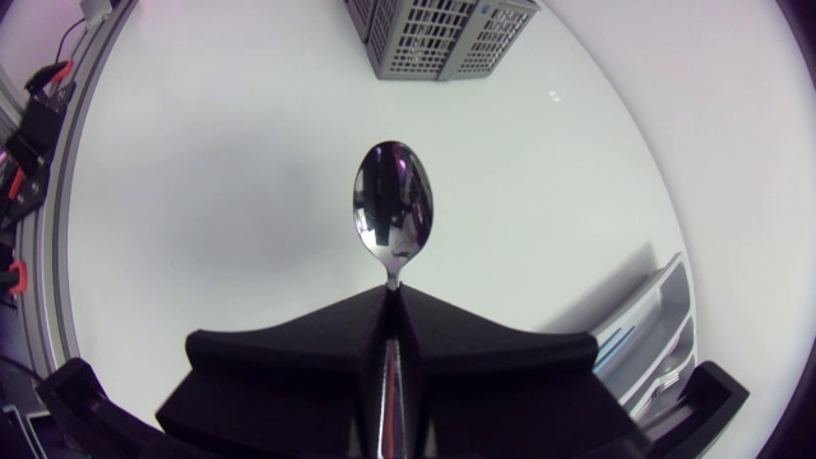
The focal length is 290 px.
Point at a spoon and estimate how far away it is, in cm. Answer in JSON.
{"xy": [392, 185], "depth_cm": 9.3}
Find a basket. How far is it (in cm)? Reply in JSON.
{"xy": [435, 38], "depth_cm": 22.6}
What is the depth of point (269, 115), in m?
0.23
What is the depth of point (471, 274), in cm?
22.6
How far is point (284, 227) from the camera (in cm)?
20.4
